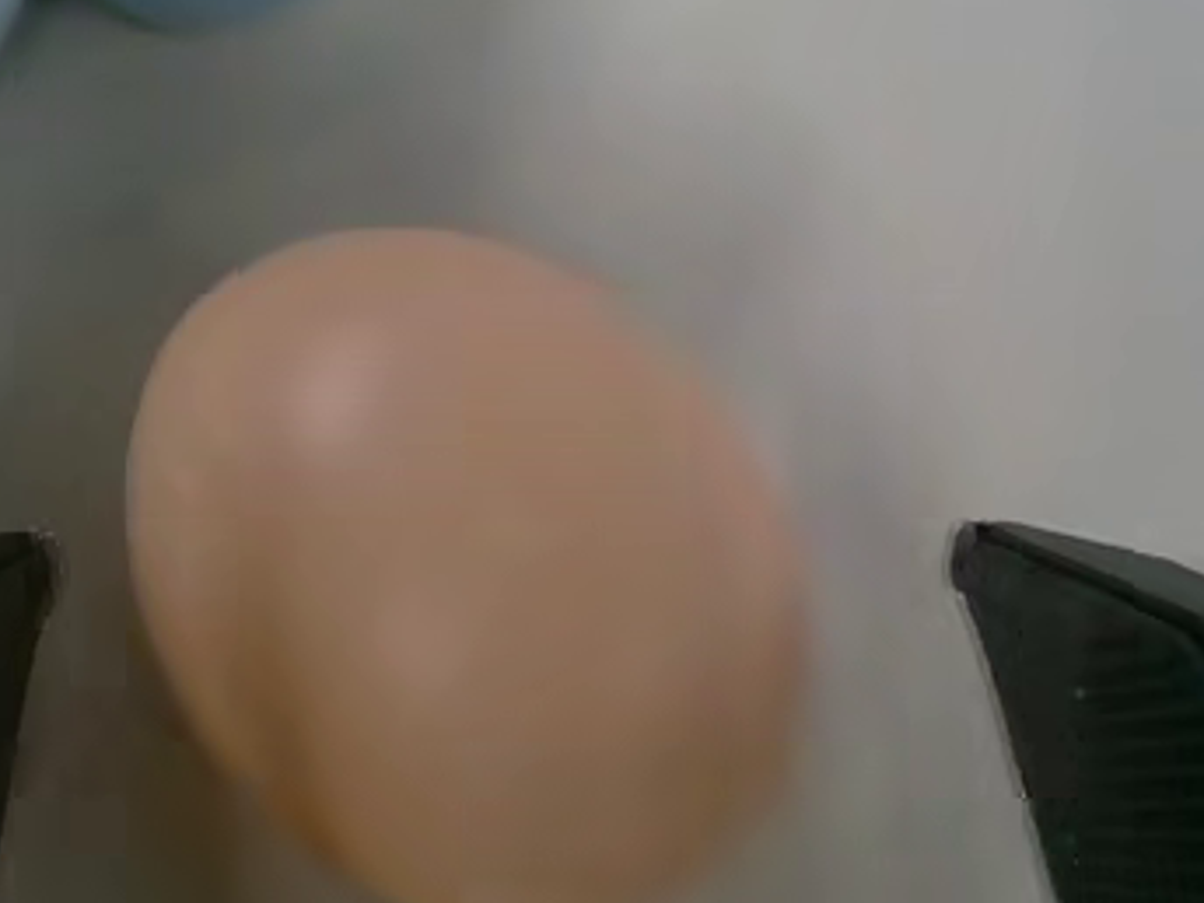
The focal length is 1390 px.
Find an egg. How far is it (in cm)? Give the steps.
Position in the image: (467, 547)
Edges: (183, 320), (747, 828)
Size in the image = √((747 - 183)² + (828 - 320)²) = 759 px
True size ≈ 5.2 cm
Depth = focal length × true size / size in the image = 1390 × 5.2 / 759 = 9.5 cm
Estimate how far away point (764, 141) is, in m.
0.15
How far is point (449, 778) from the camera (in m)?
0.08
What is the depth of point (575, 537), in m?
0.09
